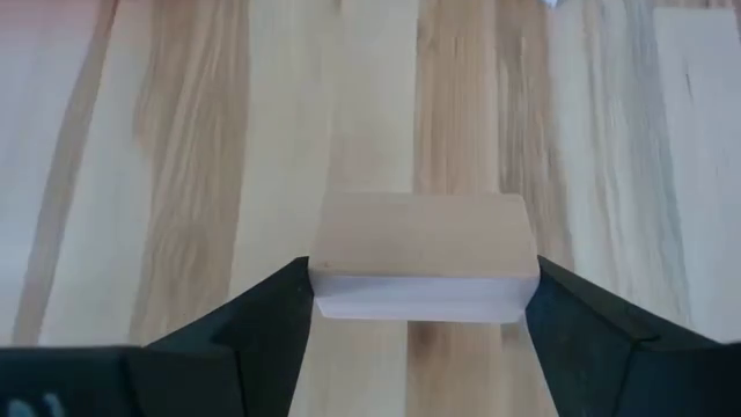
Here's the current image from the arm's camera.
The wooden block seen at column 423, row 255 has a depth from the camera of 10.5 cm.
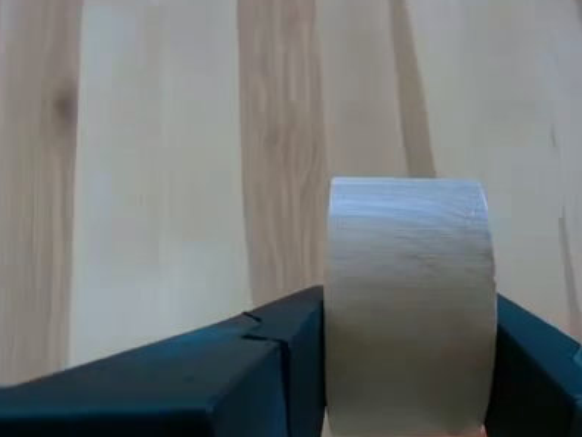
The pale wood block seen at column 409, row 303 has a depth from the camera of 8.5 cm.
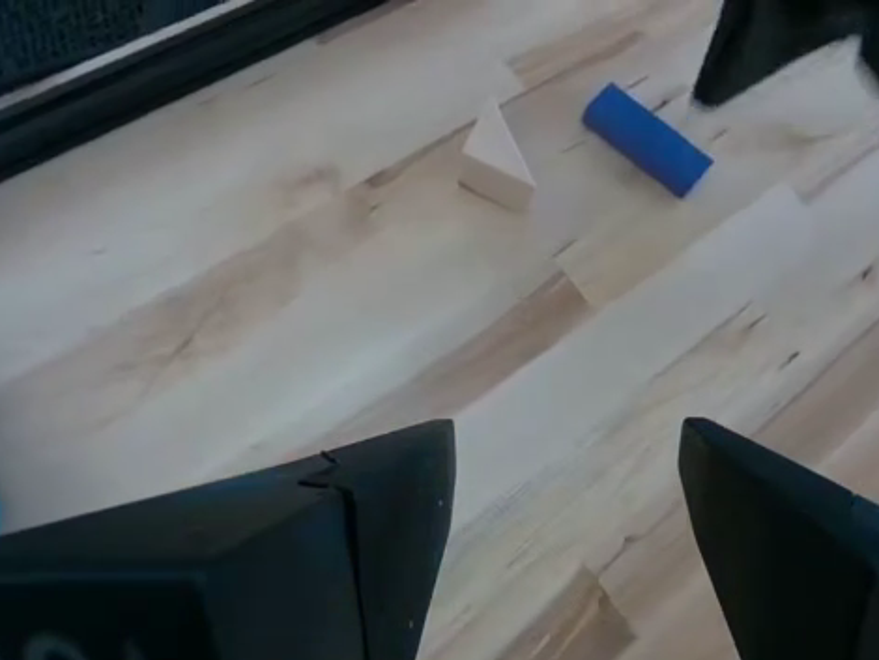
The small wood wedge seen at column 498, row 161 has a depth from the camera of 30.7 cm.
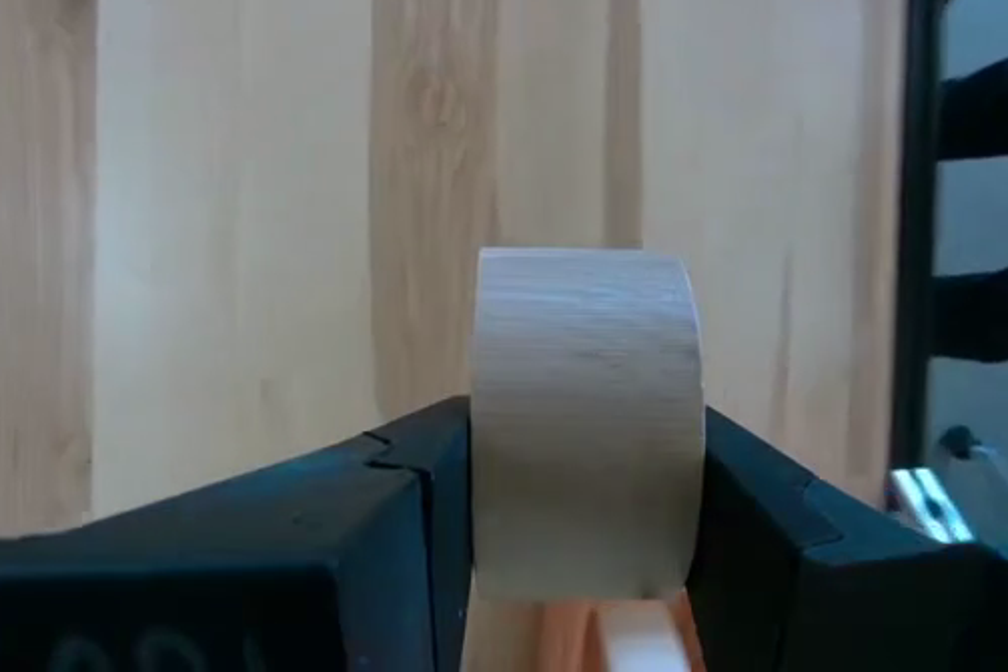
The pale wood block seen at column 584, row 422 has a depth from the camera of 8.4 cm.
